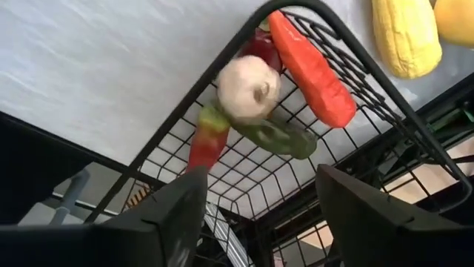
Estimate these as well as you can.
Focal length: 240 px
To centre the yellow corn cob @ (405, 37) by trimming the frame, which side should I trim, right or left? Return JSON.
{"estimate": "left"}
If this photo were flipped upside down, would the red pepper @ (201, 144) appear below the yellow corn cob @ (405, 37)? Return JSON.
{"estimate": "no"}
If a robot told to pick up whichever of the yellow corn cob @ (405, 37) or the red pepper @ (201, 144) is on the right grabbed the wrong one, which did it grab? Return JSON.
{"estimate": "the red pepper"}
